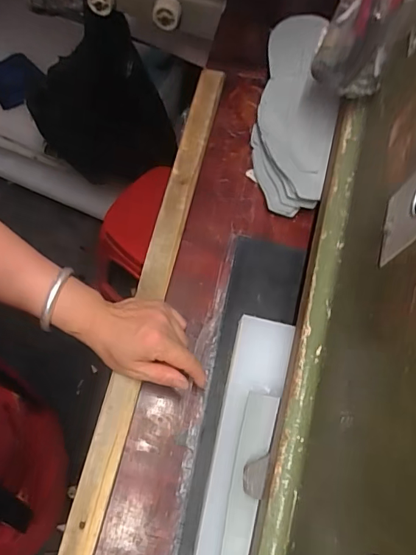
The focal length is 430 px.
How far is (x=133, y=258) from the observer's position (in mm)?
1047

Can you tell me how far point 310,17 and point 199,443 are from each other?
56.3 centimetres

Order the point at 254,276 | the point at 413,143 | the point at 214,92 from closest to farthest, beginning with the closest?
the point at 413,143 → the point at 254,276 → the point at 214,92

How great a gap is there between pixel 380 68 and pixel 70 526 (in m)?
0.538

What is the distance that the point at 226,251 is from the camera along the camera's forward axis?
20.46 inches

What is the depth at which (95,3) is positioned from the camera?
0.722m

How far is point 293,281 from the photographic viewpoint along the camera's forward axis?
0.516m

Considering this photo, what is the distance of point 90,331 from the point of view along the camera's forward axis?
40.6 centimetres

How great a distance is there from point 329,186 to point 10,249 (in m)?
0.340

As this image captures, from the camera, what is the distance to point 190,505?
401 millimetres

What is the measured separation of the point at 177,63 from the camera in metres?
1.259

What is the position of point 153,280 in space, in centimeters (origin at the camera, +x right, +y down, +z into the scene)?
(-6.3, 0.6, 47.8)

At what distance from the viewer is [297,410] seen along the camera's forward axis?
15.58 inches

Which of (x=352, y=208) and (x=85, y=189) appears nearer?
(x=352, y=208)

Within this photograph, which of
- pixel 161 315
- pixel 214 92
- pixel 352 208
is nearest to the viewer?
pixel 161 315

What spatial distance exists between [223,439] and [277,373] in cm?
8.7

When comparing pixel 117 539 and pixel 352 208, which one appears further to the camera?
pixel 352 208

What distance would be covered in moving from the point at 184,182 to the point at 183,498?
0.350 meters

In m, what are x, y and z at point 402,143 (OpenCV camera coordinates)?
(0.154, -0.105, 0.395)

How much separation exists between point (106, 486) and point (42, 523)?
1.237ft

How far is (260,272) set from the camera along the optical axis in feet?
1.699

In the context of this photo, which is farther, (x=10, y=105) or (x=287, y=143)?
(x=10, y=105)

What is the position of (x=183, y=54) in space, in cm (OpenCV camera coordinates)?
(-5.5, -41.0, 86.3)
